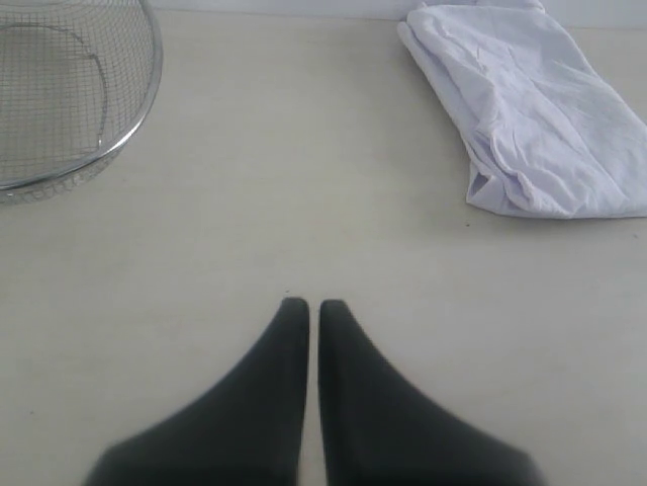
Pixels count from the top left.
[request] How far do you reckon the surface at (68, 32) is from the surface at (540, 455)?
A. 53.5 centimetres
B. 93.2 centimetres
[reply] A
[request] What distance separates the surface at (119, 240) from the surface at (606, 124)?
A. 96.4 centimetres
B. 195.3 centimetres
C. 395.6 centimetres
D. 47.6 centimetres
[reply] D
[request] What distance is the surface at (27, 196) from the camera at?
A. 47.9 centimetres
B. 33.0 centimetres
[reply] B
